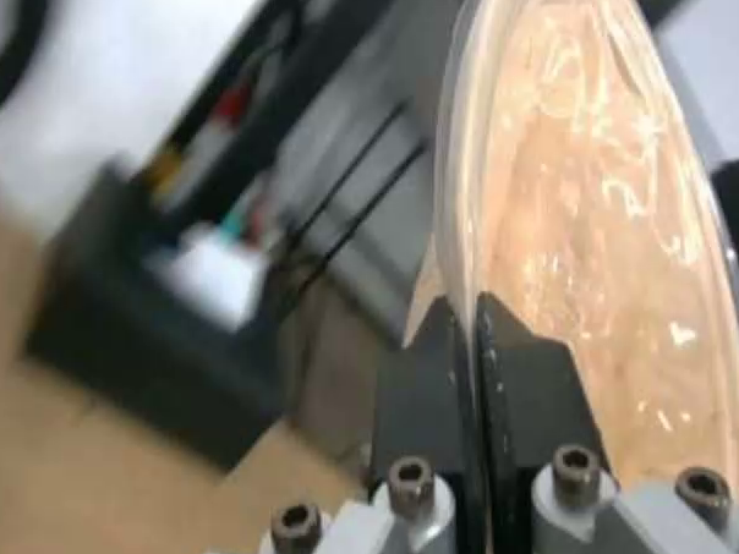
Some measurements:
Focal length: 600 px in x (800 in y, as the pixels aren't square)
- camera proximity the spot at [308, 64] vs the spot at [17, 219]: the spot at [17, 219]
- the spot at [405, 21] camera range: 171.0 cm
- the spot at [470, 268] to the spot at [198, 272] dist: 42.4 cm
- measured depth of the spot at [198, 272]: 53.1 cm
- measured depth of the spot at [100, 421]: 50.8 cm
